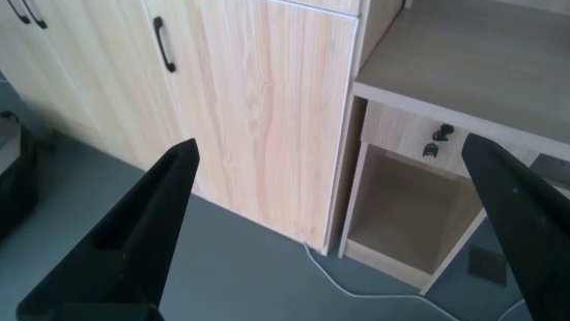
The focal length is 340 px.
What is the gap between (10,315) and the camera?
1023mm

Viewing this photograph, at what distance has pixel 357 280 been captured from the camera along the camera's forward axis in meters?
1.058

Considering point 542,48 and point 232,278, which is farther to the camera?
point 232,278

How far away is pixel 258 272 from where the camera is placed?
1.077m

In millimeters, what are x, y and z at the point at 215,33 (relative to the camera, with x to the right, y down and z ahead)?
(-135, -243, 658)

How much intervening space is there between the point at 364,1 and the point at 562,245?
496 mm

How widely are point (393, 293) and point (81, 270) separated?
3.598ft

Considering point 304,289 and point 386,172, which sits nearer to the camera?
point 304,289

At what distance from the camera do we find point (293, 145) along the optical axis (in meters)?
0.773

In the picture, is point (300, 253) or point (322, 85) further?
point (300, 253)

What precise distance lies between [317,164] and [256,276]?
48.8 centimetres

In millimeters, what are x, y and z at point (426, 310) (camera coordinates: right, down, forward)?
(424, 451, 999)

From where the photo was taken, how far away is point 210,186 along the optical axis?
110.4 centimetres

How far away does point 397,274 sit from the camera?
1025 mm

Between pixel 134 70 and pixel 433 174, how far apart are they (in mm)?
969

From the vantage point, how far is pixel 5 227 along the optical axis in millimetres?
1200

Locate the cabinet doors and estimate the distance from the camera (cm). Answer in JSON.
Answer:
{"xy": [266, 105], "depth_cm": 72.6}

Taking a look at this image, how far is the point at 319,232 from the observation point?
0.982 metres
